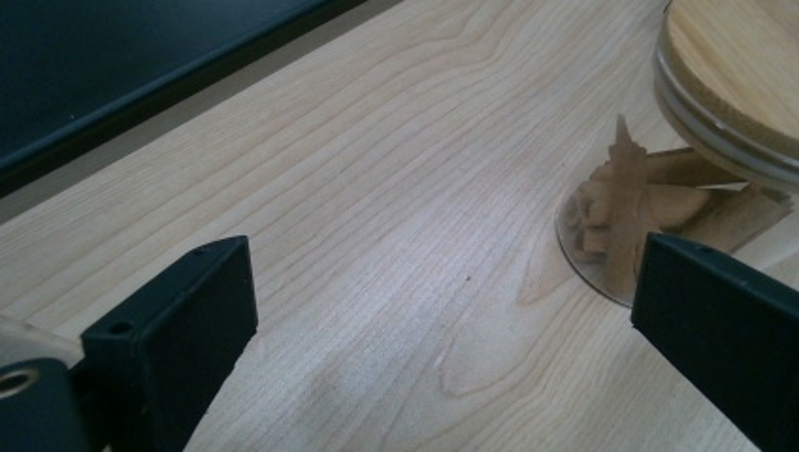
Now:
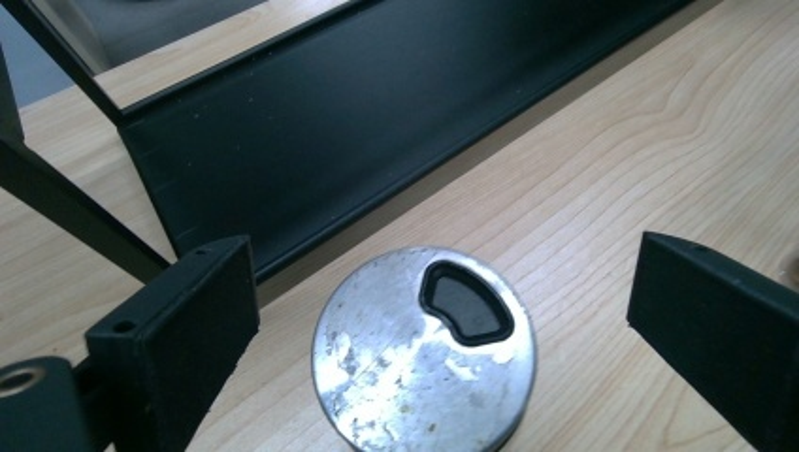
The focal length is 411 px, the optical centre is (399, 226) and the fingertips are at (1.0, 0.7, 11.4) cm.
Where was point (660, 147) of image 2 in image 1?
[447, 76]
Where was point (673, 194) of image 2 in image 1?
[453, 130]
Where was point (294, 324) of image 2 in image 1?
out of view
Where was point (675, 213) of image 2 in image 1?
[451, 152]
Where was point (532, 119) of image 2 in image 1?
[301, 48]
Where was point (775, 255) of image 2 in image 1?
[553, 198]
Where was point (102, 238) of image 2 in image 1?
out of view
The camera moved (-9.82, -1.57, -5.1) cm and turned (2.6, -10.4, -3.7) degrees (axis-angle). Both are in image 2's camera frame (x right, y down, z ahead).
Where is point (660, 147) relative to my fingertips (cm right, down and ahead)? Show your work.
Match in image 1: (447, 76)
Lens distortion: small
Without the rotation = (447, 76) rotated by (-2.6, 10.4, 3.7) degrees = (533, 97)
Parallax in x = 533 - 660 = -127 px
Pixels from centre = 533 - 399 = 134 px
Depth = (focal length × move right - pixels from centre × move ahead) / parallax = (411 × (-9.82) - 134 × (-5.1)) / (-127) = (-4036.02 - (-683.4)) / (-127) = -3352.62 / (-127) = 26.4 cm
Right of the camera ≈ 16.9 cm
Down from the camera ≈ -5.1 cm
Offset = (right, down, depth) - fingertips = (16.9, -5.1, 26.4) - (1.0, 0.7, 11.4) = (15.9, -5.8, 15.0) cm
Between the fingers? no
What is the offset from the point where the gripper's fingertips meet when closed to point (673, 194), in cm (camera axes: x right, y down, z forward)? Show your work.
Match in image 1: (453, 130)
Lens distortion: small
Without the rotation = (453, 130) rotated by (-2.6, 10.4, 3.7) degrees = (536, 152)
Parallax in x = 536 - 673 = -137 px
Pixels from centre = 536 - 399 = 137 px
Depth = (focal length × move right - pixels from centre × move ahead) / parallax = (411 × (-9.82) - 137 × (-5.1)) / (-137) = (-4036.02 - (-698.7)) / (-137) = -3337.32 / (-137) = 24.4 cm
Right of the camera ≈ 16.5 cm
Down from the camera ≈ -1.9 cm
Offset = (right, down, depth) - fingertips = (16.5, -1.9, 24.4) - (1.0, 0.7, 11.4) = (15.5, -2.6, 13.0) cm
Between the fingers? no
